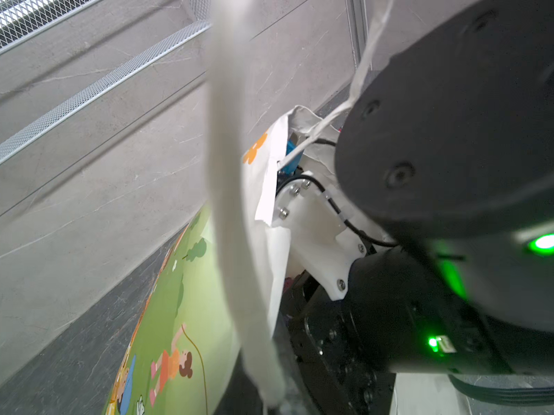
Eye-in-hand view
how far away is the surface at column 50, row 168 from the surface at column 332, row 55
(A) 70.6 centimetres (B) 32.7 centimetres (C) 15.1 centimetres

A

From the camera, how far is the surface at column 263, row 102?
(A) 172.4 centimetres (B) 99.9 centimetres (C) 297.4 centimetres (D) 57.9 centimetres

D

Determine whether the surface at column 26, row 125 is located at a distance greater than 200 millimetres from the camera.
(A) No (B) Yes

B

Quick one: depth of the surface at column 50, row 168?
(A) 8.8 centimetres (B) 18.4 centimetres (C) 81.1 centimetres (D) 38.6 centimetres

D

